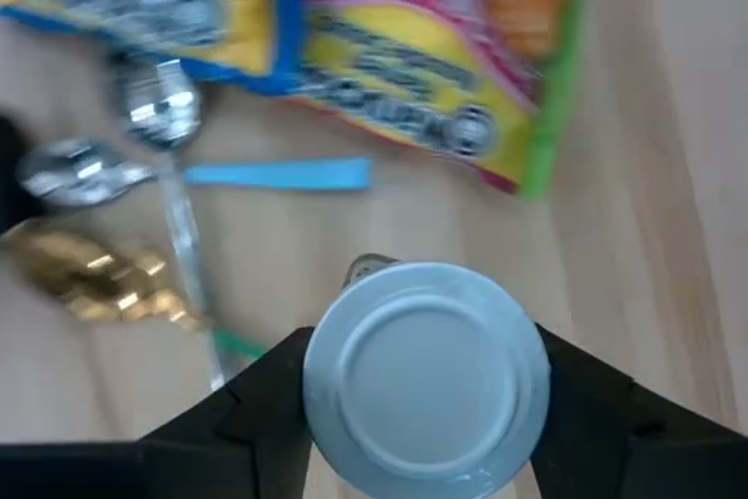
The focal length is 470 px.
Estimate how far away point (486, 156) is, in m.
0.202
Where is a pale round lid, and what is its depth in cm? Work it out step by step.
Pixel: (423, 378)
Edges: (307, 359), (530, 409)
Apparent size = √((530 - 307)² + (409 - 359)²) = 229 px
True size ≈ 4.0 cm
Depth = focal length · true size / apparent size = 470 · 4.0 / 229 = 8.2 cm
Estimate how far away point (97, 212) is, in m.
0.222
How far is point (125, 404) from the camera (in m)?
0.224
